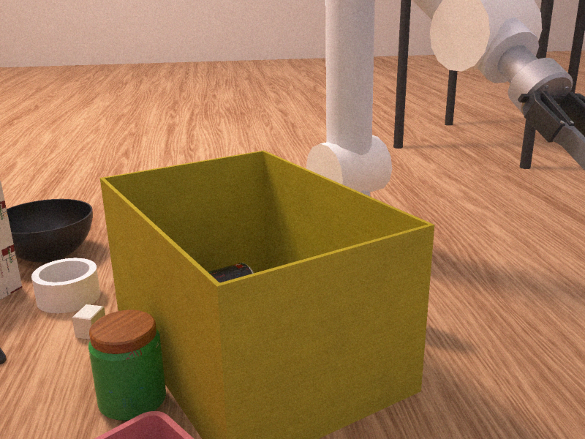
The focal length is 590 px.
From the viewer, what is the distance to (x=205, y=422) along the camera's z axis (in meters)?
0.631

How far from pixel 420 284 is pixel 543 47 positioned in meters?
1.061

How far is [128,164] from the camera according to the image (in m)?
1.670

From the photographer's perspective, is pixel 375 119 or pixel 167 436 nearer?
pixel 167 436

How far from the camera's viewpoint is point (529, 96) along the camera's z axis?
2.377 ft

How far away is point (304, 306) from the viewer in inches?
22.91

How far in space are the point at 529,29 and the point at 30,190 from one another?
3.898 feet

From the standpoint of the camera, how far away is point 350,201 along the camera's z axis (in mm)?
764

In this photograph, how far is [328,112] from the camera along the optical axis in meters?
1.017

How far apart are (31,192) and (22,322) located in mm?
655

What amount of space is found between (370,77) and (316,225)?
0.298 meters

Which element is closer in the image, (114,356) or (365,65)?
(114,356)

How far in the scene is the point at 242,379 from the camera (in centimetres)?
56.8

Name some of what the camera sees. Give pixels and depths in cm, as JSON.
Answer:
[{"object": "jar", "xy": [126, 364], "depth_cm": 65.1}, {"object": "block", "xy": [86, 320], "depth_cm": 83.0}, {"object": "bowl", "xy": [47, 220], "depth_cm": 117.0}]

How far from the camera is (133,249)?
2.439 feet

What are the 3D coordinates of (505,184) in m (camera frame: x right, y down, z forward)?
(0.528, -0.088, 1.470)

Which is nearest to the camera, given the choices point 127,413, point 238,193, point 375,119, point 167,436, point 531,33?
point 167,436

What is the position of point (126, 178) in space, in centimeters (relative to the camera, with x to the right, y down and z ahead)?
(-23.4, -5.8, 83.6)
